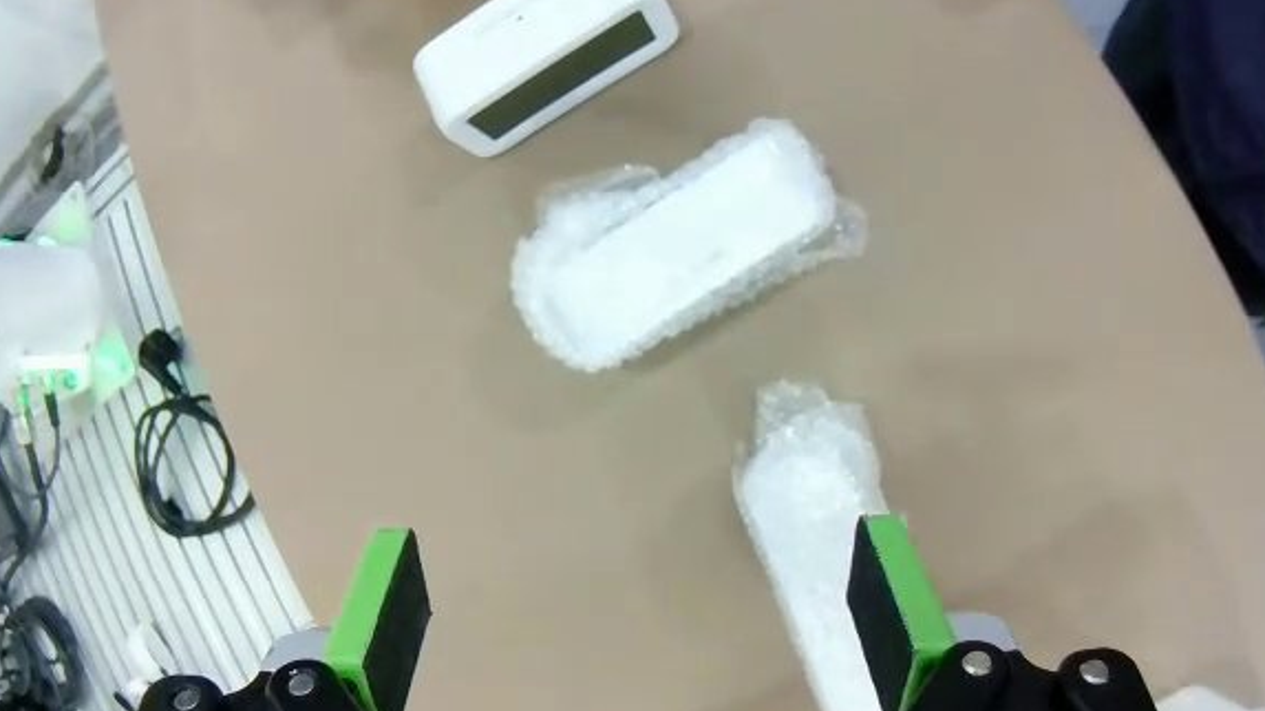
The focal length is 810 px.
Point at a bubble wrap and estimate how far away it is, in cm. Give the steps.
Pixel: (636, 255)
Edges: (520, 307), (824, 167)
Size in the image = sqrt((824 - 520)^2 + (307 - 167)^2) = 335 px
True size ≈ 15.4 cm
Depth = focal length * true size / size in the image = 810 * 15.4 / 335 = 37.2 cm
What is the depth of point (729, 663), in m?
0.42
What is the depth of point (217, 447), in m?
0.67
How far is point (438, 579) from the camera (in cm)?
46.6
